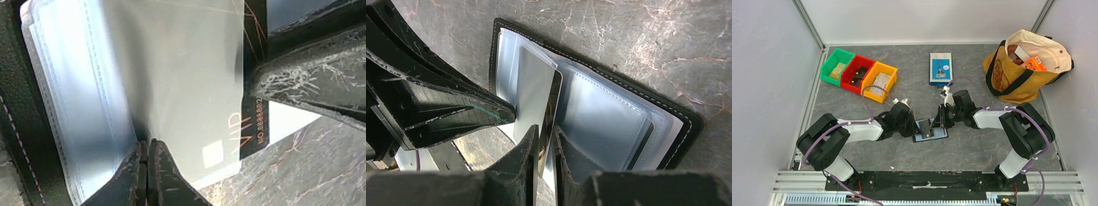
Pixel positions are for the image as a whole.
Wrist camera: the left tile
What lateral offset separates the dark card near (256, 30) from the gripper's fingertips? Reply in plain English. About 3.9 cm right.
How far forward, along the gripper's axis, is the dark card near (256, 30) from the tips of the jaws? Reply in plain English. Still 3.5 cm.
